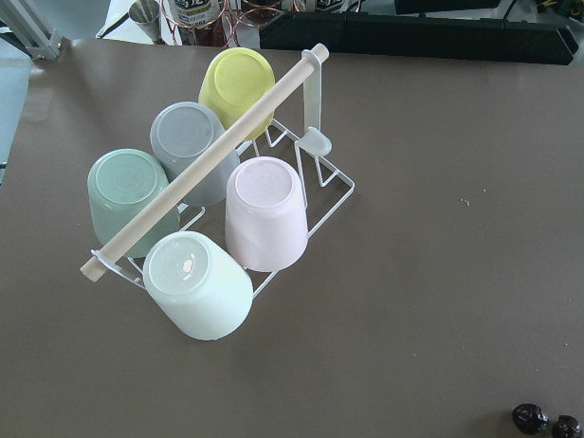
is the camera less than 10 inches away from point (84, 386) No.
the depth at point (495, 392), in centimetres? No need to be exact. 43 centimetres.
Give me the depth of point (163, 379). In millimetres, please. 443 millimetres.
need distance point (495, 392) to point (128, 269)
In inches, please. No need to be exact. 16 inches.
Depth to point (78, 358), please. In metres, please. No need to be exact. 0.45 metres.
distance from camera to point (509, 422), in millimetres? 423 millimetres.
